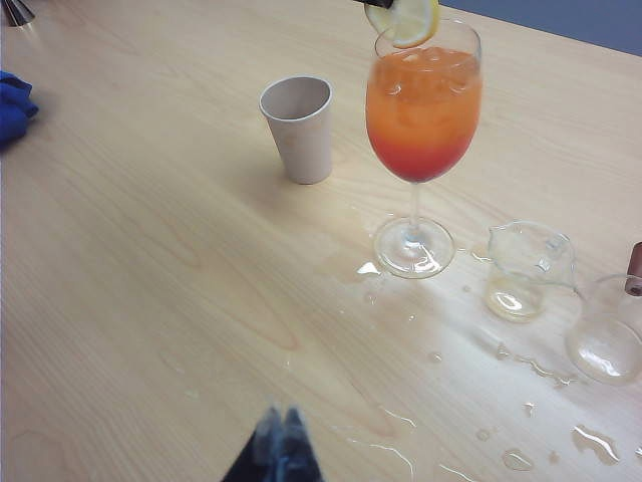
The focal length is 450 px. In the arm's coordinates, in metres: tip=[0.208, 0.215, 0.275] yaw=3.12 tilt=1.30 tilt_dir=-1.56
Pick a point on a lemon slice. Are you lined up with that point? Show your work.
Lemon slice: at (411, 20)
Where the gripper would land if lowered straight down: below the picture
Gap right in the picture ~ 0.054 m
Gap up in the picture ~ 0.264 m
Picture right, in the arm's axes = (cos(yaw), sin(yaw)) = (cos(3.12), sin(3.12)) = (-1.000, 0.022)
Picture up, in the arm's axes = (-sin(yaw), cos(yaw)) = (-0.022, -1.000)
Move = gap right * picture right + gap up * picture up = 0.054 * (-1.000, 0.022) + 0.264 * (-0.022, -1.000) = (-0.060, -0.263) m
Goal = tip + move = (0.208, 0.215) + (-0.060, -0.263) = (0.148, -0.048) m
Distance to move = sqrt((-0.060)**2 + (-0.263)**2) = 0.270 m
Lined up (within 0.02 m)? 0.270 >= 0.02, so no
